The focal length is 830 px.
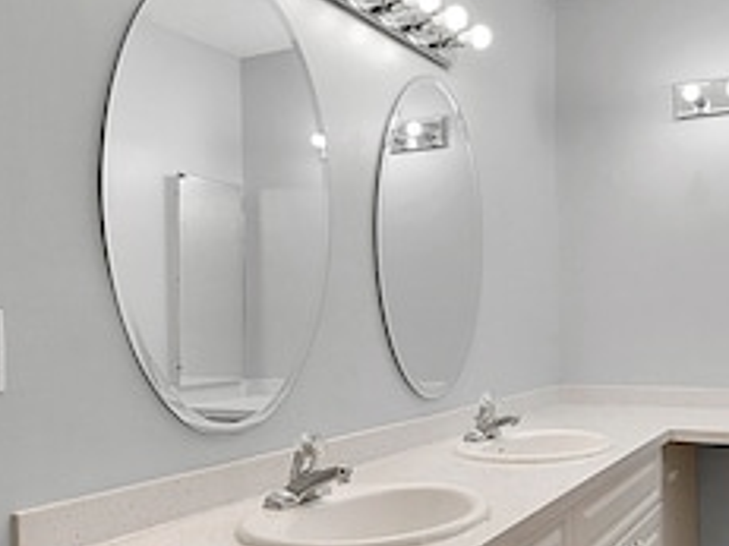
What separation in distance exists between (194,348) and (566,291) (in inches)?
77.8

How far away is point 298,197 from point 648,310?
1703 millimetres

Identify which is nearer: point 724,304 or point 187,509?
point 187,509

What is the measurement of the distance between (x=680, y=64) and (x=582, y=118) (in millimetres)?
415

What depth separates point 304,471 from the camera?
1620mm

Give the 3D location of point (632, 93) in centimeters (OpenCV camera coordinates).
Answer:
(104, -68, 311)

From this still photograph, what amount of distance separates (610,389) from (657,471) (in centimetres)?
81

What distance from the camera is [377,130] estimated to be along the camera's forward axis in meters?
2.17

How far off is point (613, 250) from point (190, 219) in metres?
1.98

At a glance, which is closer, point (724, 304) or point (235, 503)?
point (235, 503)

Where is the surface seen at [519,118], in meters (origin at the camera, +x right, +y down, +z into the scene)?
(0.58, -0.55, 2.96)

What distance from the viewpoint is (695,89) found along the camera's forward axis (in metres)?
2.93

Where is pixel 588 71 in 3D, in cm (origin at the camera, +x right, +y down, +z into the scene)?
(90, -79, 321)

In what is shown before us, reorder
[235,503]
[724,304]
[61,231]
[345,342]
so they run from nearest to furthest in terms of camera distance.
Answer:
[61,231]
[235,503]
[345,342]
[724,304]

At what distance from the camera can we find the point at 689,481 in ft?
8.95

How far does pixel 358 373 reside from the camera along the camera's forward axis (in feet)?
6.66

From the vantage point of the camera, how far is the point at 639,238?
10.0 ft

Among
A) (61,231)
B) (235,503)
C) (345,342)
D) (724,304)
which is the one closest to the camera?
(61,231)

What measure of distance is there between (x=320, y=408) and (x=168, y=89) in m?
0.75

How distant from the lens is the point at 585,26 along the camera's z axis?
323 centimetres

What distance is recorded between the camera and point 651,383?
300cm

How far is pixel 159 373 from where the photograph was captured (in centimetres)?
150
